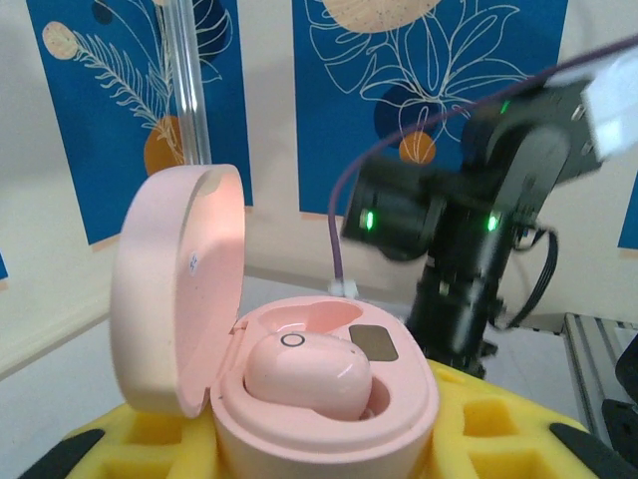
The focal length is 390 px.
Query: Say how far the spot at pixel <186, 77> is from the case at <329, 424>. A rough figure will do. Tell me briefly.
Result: The distance is about 84 cm.
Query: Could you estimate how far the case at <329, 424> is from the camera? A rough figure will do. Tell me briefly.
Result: Around 6 cm.
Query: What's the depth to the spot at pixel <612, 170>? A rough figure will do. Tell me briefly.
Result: Roughly 56 cm.
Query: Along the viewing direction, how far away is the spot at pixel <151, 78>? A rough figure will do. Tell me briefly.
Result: 72 cm from the camera.
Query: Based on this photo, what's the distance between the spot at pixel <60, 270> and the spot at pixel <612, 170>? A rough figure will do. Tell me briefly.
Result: 84 cm or so.
